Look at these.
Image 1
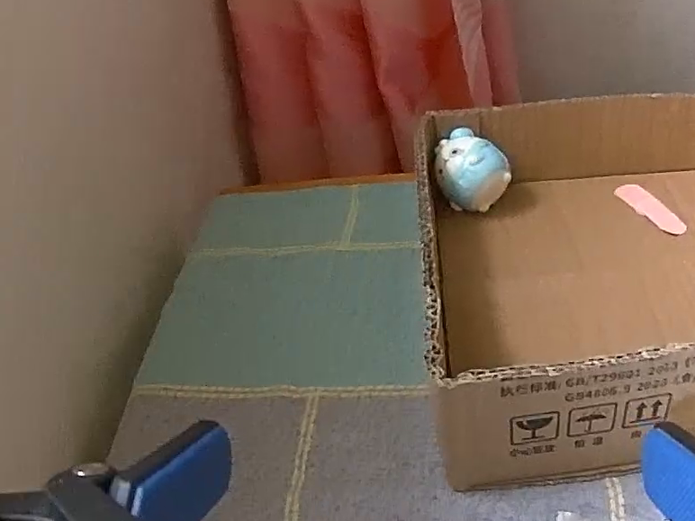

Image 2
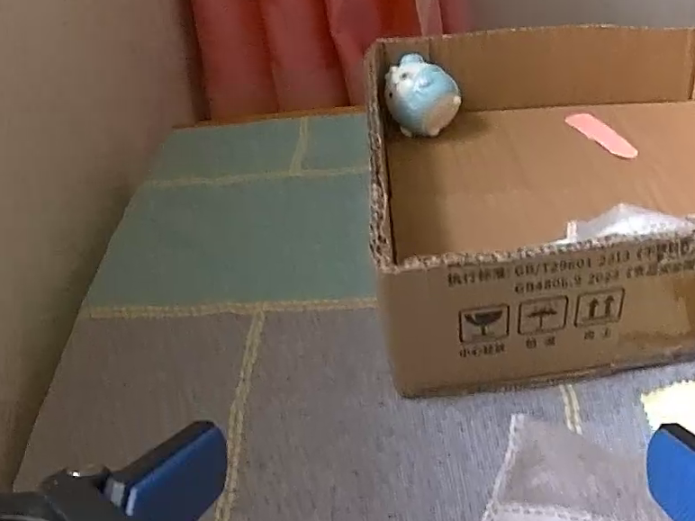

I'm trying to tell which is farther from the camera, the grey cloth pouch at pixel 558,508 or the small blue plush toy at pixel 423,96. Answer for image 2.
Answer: It's the small blue plush toy.
